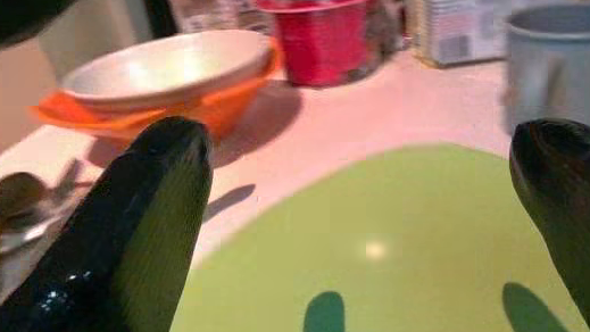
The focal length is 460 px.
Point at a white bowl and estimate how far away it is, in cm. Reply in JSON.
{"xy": [110, 85], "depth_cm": 40.1}
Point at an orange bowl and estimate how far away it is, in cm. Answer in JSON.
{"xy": [219, 110], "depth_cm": 33.2}
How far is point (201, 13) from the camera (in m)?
0.540
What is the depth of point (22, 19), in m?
0.151
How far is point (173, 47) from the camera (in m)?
0.438
